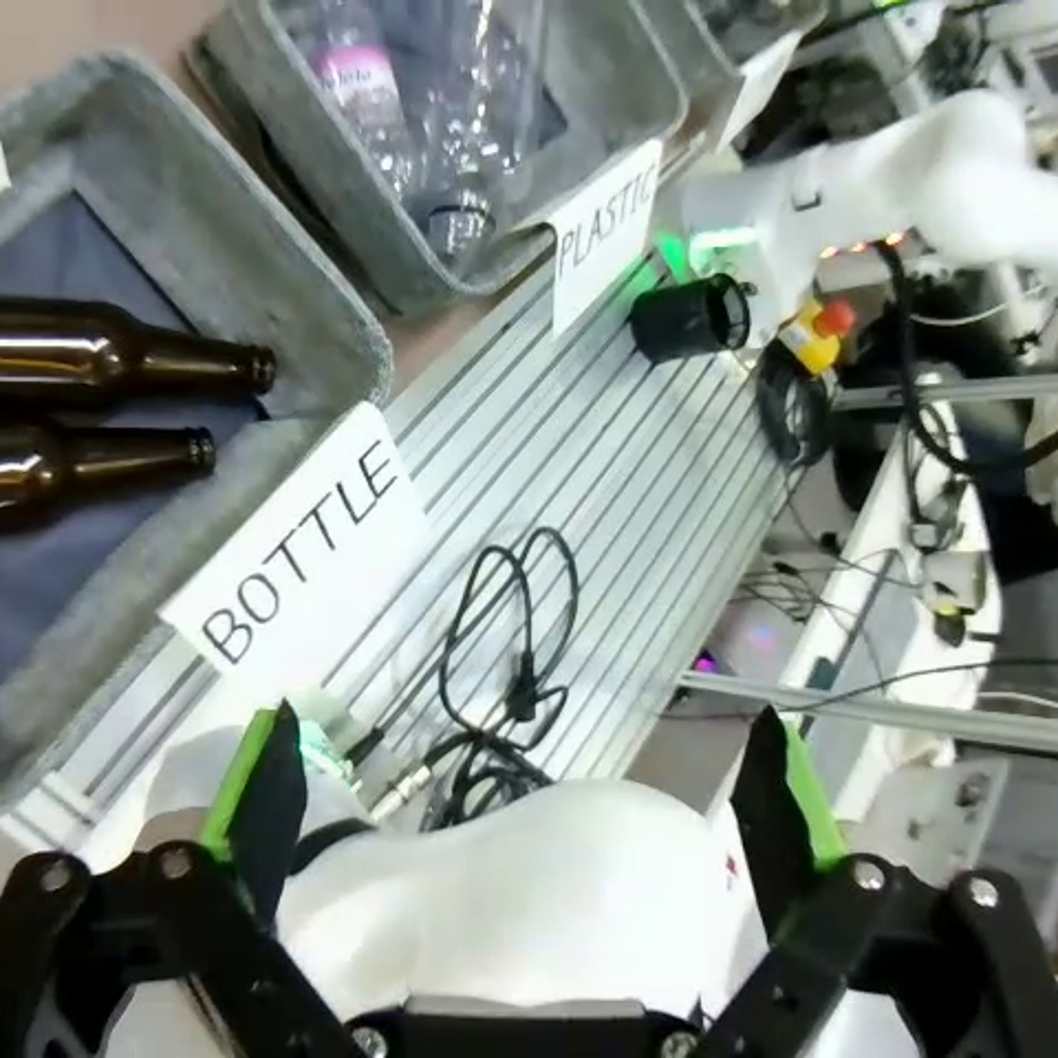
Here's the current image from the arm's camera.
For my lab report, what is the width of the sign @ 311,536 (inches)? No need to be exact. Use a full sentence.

For the sign @ 311,536, the width is 5 inches.

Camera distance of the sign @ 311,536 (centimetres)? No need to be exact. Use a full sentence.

Seen from the camera, the sign @ 311,536 lies at a depth of 35 centimetres.

